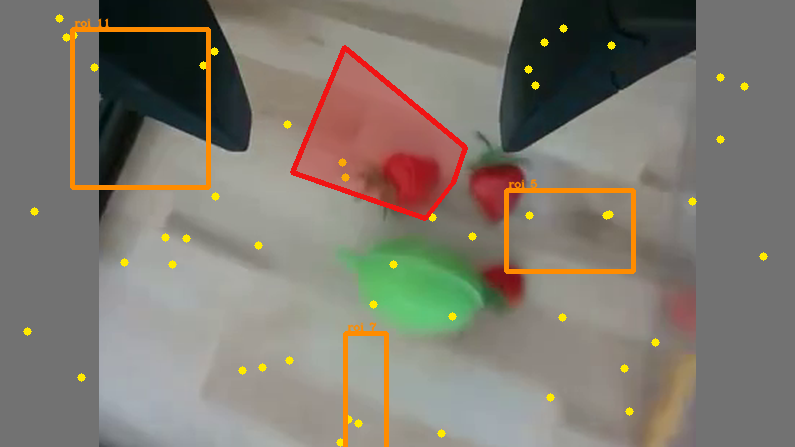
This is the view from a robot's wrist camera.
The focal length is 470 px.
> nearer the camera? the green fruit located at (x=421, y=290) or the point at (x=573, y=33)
point at (x=573, y=33)
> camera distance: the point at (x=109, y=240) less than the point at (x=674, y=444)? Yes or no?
no
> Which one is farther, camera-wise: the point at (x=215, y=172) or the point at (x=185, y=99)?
point at (x=215, y=172)
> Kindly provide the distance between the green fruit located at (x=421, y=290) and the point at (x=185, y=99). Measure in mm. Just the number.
184
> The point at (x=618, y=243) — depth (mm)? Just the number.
276
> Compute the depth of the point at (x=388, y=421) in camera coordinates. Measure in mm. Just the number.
284
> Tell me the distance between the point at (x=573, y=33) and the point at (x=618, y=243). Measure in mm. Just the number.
238
